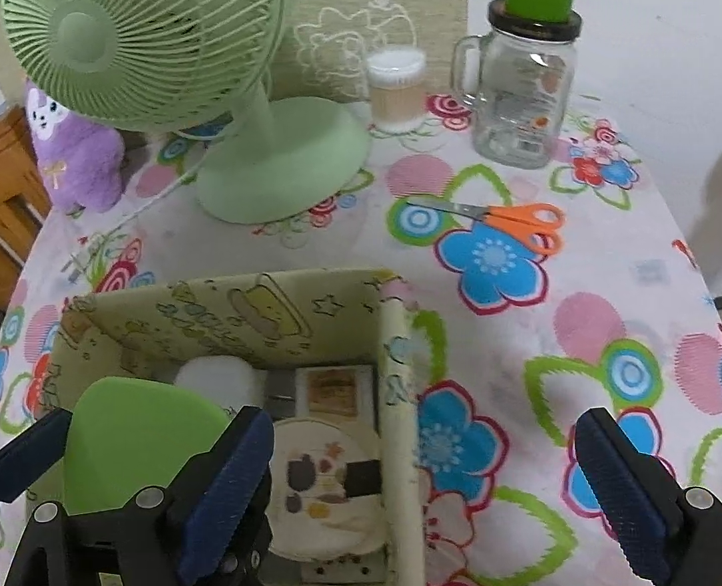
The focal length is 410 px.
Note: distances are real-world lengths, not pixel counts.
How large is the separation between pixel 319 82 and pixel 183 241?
0.746 ft

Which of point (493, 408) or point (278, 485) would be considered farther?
point (493, 408)

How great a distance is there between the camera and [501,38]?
0.246m

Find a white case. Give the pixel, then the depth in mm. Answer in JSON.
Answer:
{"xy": [214, 378], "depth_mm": 210}

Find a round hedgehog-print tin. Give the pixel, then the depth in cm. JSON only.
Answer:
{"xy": [324, 491], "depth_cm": 18.2}

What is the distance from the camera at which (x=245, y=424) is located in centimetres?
10.6

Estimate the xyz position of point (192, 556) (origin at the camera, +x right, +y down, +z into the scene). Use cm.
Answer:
(-3.8, 5.4, 6.7)

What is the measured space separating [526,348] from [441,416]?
71mm

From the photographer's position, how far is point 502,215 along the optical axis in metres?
0.307

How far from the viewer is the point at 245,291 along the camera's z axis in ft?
0.617

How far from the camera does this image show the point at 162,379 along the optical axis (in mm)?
267

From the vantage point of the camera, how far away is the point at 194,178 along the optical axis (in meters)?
0.397

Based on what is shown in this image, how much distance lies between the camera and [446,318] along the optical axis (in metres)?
0.268

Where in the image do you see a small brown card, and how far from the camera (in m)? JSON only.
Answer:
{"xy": [330, 391], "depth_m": 0.223}

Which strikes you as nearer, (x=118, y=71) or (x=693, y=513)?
(x=693, y=513)

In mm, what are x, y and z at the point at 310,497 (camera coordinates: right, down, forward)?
(-27, 97, 180)

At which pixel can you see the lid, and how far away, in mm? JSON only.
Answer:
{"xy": [134, 444], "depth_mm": 136}

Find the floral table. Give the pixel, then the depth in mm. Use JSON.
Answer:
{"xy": [593, 324], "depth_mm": 247}

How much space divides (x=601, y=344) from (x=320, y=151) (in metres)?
0.278

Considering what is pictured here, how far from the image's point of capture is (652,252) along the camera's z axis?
10.58 inches

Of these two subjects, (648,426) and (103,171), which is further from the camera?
(103,171)

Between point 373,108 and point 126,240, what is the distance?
280 millimetres
